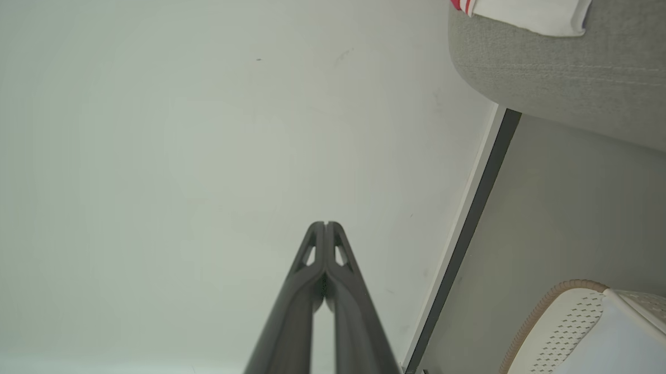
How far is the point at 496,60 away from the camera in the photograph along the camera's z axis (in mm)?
265

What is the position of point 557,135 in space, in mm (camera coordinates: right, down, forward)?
(449, -104, 550)

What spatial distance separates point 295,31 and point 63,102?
493 mm

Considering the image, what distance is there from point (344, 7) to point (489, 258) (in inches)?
26.49

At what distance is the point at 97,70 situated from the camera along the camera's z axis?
52.8 cm

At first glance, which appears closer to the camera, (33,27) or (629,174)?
(629,174)

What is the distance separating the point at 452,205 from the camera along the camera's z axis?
0.73 meters

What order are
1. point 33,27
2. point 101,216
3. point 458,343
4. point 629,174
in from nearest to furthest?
point 629,174, point 33,27, point 101,216, point 458,343

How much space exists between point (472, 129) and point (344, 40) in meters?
0.35

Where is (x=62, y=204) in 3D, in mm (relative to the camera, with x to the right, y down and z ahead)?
(-652, 39, 623)

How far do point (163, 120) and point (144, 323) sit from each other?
0.65 metres

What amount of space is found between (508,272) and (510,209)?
0.15m

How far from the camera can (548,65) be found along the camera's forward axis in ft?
0.69

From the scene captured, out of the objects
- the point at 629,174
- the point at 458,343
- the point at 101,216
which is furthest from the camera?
the point at 458,343

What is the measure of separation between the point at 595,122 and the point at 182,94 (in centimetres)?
63.9

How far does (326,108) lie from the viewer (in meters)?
0.61

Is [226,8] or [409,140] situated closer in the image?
[226,8]

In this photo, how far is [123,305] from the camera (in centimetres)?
76.4

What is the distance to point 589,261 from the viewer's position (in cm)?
45.4

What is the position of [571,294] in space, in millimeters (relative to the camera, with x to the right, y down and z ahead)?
(331, 148, 356)

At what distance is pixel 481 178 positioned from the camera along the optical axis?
69.4 cm

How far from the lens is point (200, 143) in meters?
0.61

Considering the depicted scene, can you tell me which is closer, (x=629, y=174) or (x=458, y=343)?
(x=629, y=174)
